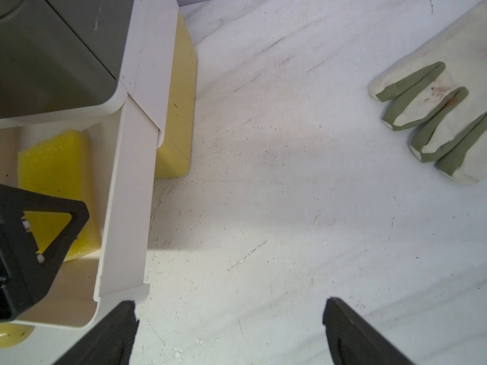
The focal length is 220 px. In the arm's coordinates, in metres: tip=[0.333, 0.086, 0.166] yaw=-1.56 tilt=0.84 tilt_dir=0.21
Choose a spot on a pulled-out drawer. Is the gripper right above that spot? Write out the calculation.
Pulled-out drawer: pixel (123, 199)
Where the gripper would land: (258, 288)
Offset right in the image ≈ -0.089 m
Offset up in the image ≈ 0.062 m
Image right, in the arm's axes = (cos(yaw), sin(yaw)) = (cos(-1.56), sin(-1.56)) = (0.011, -1.000)
Image up, in the arm's axes = (-sin(yaw), cos(yaw)) = (1.000, 0.011)
Move = offset right × image right + offset up × image up = -0.089 × (0.011, -1.000) + 0.062 × (1.000, 0.011) = (0.061, 0.090) m
New position = tip + move = (0.333, 0.086) + (0.061, 0.090) = (0.394, 0.176) m
Length of the move = √(0.061² + 0.090²) = 0.109 m
Lined up (within 0.02 m)? 0.109 ≥ 0.02, so no
